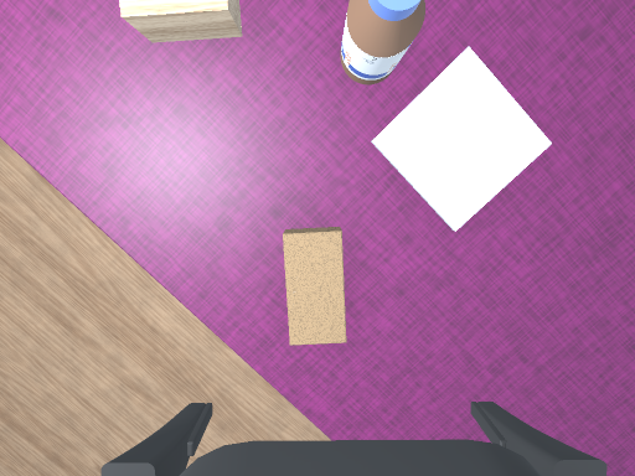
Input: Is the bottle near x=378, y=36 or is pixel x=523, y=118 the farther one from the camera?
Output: pixel x=523, y=118
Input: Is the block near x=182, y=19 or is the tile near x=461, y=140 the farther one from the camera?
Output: the tile
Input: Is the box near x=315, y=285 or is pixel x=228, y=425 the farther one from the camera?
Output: pixel x=228, y=425
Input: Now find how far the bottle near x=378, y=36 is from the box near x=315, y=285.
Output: about 18.4 centimeters
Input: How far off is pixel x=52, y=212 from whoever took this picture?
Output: about 105.4 centimeters
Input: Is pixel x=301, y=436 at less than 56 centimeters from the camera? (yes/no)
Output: no
